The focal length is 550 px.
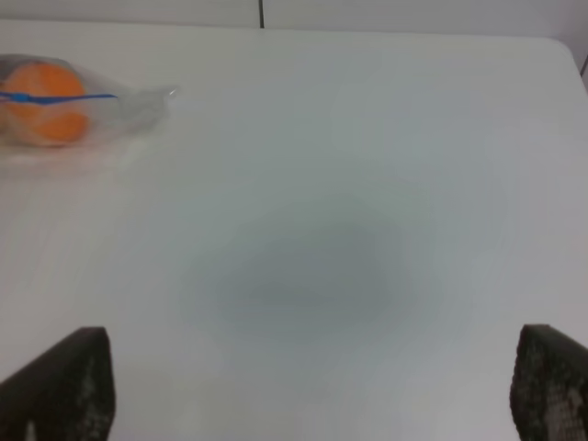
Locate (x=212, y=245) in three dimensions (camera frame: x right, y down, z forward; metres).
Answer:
(-0.057, 0.016, 0.397)

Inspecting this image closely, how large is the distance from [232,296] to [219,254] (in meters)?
0.037

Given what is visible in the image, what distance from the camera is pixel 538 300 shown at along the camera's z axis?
0.361 meters

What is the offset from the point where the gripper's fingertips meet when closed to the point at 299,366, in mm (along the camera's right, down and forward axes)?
(0, 55, 214)

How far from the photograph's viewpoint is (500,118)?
0.490m

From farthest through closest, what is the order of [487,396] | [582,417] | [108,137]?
[108,137] → [487,396] → [582,417]

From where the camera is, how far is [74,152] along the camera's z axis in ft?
1.570

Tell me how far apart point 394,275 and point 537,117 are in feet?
0.743

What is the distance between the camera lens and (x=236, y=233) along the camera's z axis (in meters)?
0.404

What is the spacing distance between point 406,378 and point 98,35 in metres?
0.488

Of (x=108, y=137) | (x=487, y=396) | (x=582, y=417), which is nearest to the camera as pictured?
(x=582, y=417)

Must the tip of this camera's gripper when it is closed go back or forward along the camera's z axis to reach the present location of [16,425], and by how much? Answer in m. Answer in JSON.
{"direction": "back", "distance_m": 0.037}

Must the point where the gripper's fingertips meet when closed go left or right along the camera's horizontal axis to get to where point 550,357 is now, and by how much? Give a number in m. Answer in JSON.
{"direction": "right", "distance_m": 0.043}

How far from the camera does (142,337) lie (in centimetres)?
34.8

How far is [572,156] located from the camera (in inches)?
18.00

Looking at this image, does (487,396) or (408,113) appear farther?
(408,113)

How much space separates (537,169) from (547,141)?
4.1 cm

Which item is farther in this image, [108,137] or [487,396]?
[108,137]

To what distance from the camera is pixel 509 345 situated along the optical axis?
341 mm

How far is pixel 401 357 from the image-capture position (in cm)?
33.6

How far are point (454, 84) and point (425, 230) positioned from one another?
0.634 feet

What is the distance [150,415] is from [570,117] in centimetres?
42.2

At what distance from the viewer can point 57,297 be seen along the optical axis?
37.2 centimetres

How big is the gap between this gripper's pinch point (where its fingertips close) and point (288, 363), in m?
0.222

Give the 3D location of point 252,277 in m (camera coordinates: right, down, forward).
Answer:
(-0.027, 0.037, 0.377)

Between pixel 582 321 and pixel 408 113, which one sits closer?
pixel 582 321

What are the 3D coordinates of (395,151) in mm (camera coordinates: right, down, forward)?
(87, -61, 463)
